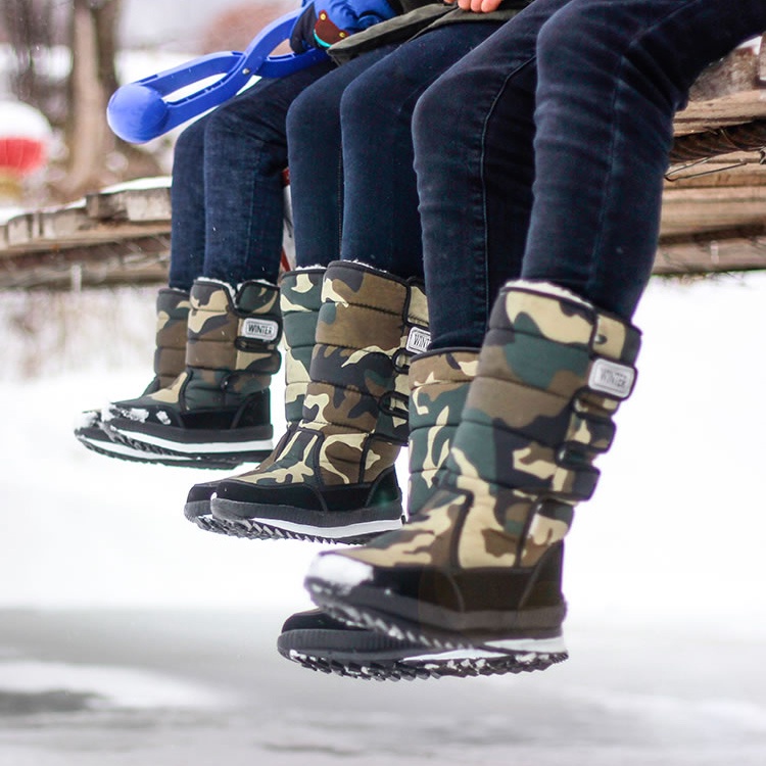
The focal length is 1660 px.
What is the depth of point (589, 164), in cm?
154.5
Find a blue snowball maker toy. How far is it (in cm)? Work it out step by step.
Location: (233, 69)
Opposite edges: (110, 125), (319, 49)
Span in the image = √((319 - 110)² + (125 - 49)²) = 222 px
True span ≈ 29.7 cm
Distance = focal length · true span / span in the image = 1660 · 29.7 / 222 = 222.1 cm
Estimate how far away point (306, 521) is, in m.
1.899
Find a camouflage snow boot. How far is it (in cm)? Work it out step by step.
Location: (498, 490)
Opposite edges: (425, 643), (590, 306)
Span in the image = √((590 - 425)² + (643 - 306)²) = 375 px
True span ≈ 35.1 cm
Distance = focal length · true span / span in the image = 1660 · 35.1 / 375 = 155.4 cm
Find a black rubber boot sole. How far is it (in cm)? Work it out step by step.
Location: (395, 657)
Opposite edges: (277, 649), (561, 661)
Span in the image = √((561 - 277)² + (661 - 649)²) = 284 px
True span ≈ 27.8 cm
Distance = focal length · true span / span in the image = 1660 · 27.8 / 284 = 162.5 cm
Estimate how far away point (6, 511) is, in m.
3.213
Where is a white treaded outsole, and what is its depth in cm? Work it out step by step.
Location: (197, 445)
Opposite edges: (109, 429), (271, 449)
Span in the image = √((271 - 109)² + (449 - 429)²) = 163 px
True span ≈ 22.6 cm
Distance = focal length · true span / span in the image = 1660 · 22.6 / 163 = 230.2 cm
